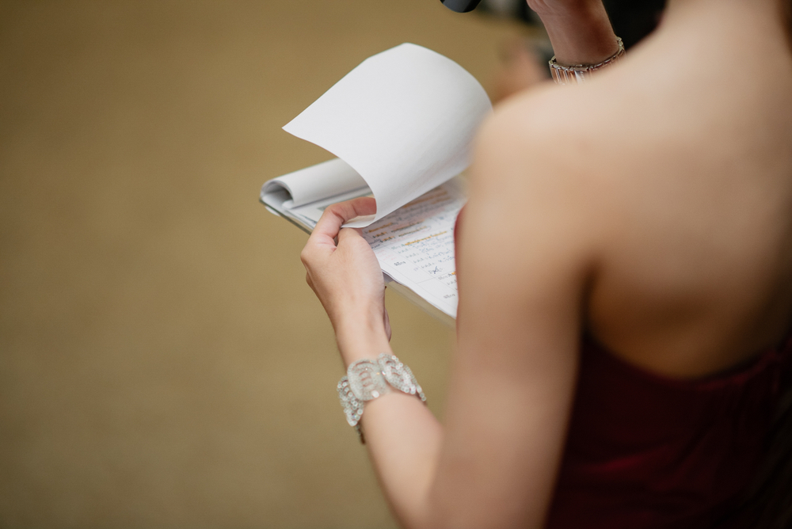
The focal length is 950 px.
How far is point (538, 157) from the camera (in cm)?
70.8
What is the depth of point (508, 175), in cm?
71.6
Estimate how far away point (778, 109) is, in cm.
74.9
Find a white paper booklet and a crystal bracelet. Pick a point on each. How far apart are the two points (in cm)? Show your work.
White paper booklet: at (392, 162), depth: about 104.3 cm
Crystal bracelet: at (374, 386), depth: about 86.7 cm
Offset across the image: about 22.3 cm
Depth offset = 104.3 - 86.7 = 17.6 cm
Total distance = sqrt(offset across the image^2 + depth offset^2) = sqrt(22.3^2 + 17.6^2) = 28.4 cm
